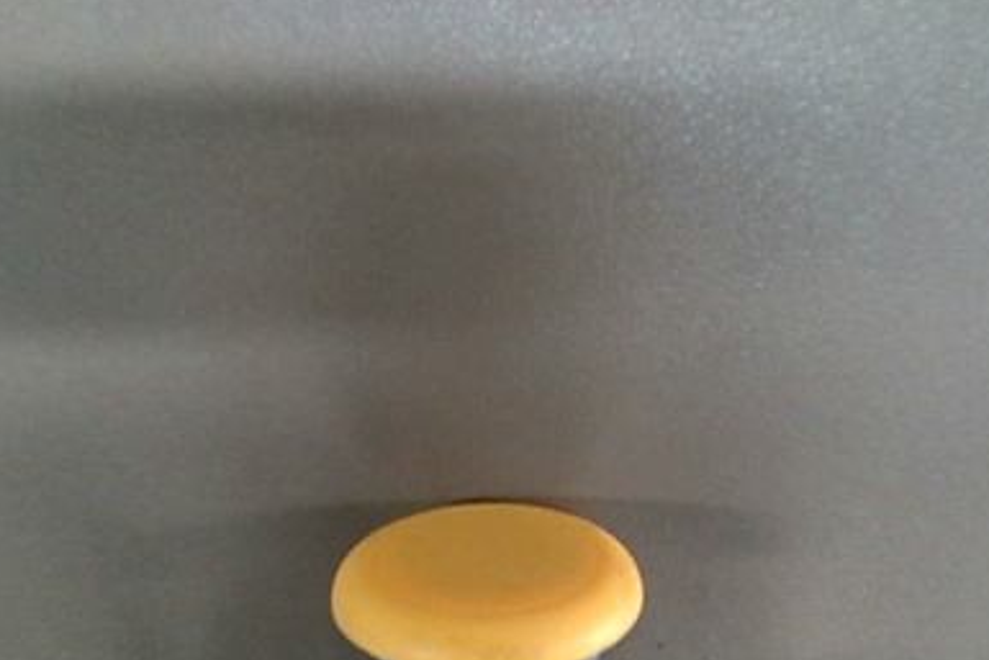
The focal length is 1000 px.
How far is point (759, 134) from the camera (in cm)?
13.2
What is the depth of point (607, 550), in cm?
13.5
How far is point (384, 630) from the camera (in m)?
0.123
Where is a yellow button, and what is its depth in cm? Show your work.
Location: (473, 594)
Opposite edges: (332, 598), (640, 598)
Size in the image = 640 − 332 = 308 px
Actual size ≈ 4.0 cm
Distance from the camera = focal length × actual size / size in the image = 1000 × 4.0 / 308 = 13.0 cm
